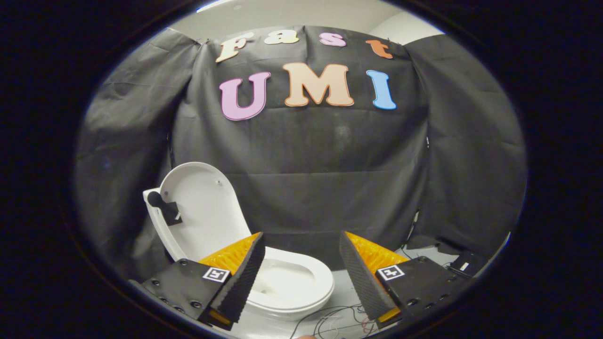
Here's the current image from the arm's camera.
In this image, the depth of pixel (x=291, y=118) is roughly twenty-seven inches.
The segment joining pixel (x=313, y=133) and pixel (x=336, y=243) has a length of twenty-seven inches.
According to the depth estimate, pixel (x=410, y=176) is thirty inches from the camera.
